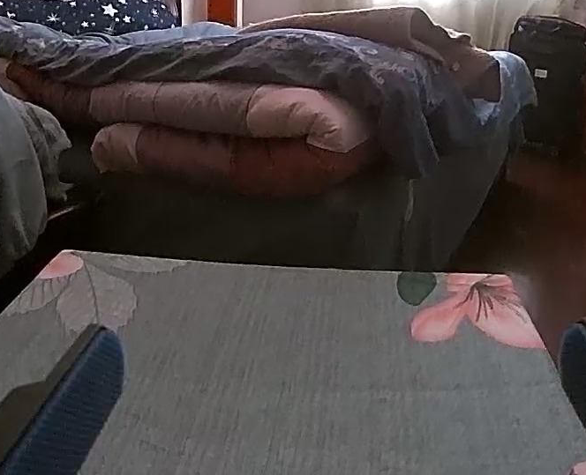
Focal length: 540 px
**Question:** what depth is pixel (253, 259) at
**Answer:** Approx. 0.898 meters.

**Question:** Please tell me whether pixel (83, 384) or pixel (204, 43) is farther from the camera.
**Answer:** Pixel (204, 43).

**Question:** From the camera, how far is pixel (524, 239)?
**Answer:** Approx. 1.870 meters.

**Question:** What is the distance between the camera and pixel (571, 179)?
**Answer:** Approx. 2.414 meters.

